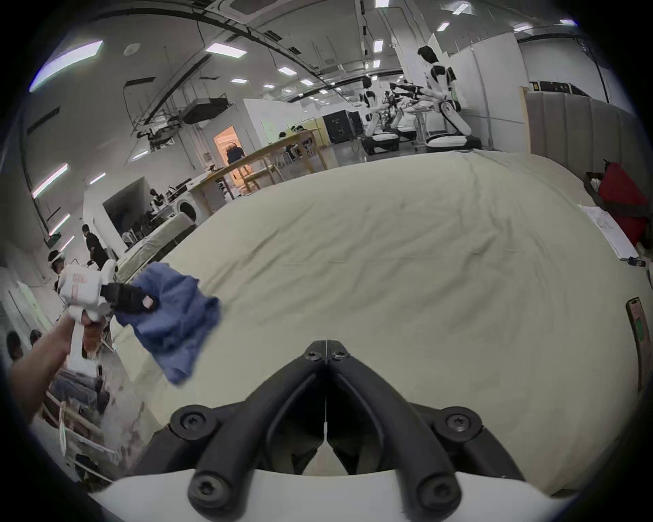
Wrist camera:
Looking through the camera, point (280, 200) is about 77.4 cm away.
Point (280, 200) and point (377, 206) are 47.7 cm apart.
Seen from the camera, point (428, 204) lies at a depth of 37.8 cm.
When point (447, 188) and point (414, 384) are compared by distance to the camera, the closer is point (414, 384).
